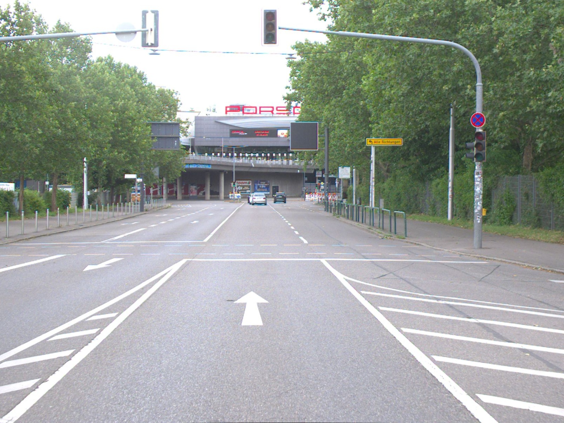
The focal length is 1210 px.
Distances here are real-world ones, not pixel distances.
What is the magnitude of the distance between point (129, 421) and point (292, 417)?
1.13m

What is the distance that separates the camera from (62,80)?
212 ft

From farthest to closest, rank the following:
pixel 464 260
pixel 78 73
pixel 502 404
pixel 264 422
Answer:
1. pixel 78 73
2. pixel 464 260
3. pixel 502 404
4. pixel 264 422

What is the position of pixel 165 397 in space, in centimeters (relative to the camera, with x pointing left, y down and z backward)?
(88, 140, -916)

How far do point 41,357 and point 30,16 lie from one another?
44.8m

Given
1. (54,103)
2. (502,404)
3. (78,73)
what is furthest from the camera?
(78,73)

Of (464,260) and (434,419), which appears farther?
(464,260)

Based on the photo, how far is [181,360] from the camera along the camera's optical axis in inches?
450

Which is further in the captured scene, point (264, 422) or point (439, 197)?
point (439, 197)

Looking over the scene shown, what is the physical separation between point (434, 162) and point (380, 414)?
6166 centimetres

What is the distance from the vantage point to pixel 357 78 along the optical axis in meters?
73.2

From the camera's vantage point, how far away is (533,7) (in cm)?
4220

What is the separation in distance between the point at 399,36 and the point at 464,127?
55.8 feet

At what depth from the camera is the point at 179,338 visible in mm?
13074

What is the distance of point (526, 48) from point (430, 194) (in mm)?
39268

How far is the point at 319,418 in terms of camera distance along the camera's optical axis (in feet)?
27.5

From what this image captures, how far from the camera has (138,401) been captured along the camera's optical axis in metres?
9.04

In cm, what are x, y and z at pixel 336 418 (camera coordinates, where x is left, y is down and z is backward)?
(-37, 142, -832)

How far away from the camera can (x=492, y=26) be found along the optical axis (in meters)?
37.4

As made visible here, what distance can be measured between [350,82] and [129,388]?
6296 cm

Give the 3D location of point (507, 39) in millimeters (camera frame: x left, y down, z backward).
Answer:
(-7943, -6027, -42571)

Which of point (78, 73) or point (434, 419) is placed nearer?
point (434, 419)

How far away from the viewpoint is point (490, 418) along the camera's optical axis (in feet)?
27.4
